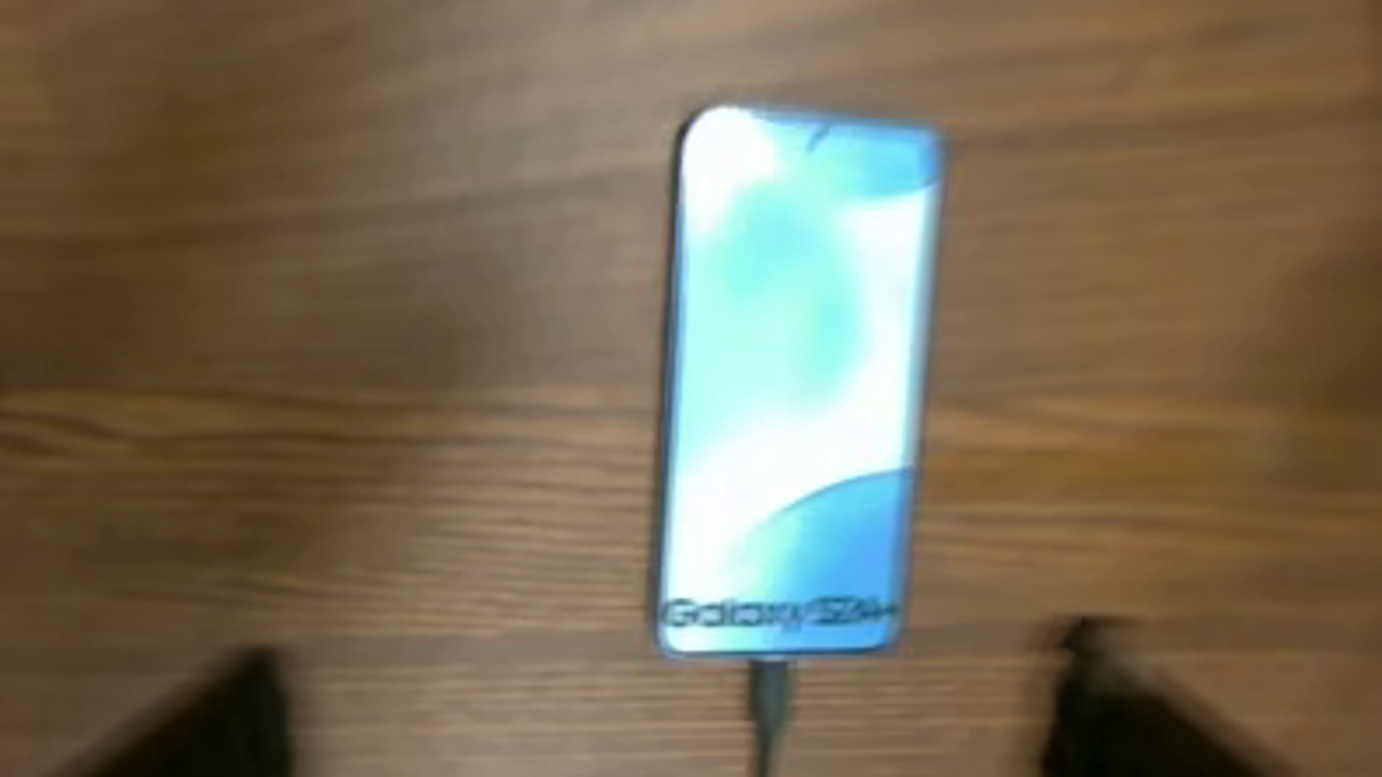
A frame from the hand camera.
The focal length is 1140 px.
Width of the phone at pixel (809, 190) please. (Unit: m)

0.077 meters

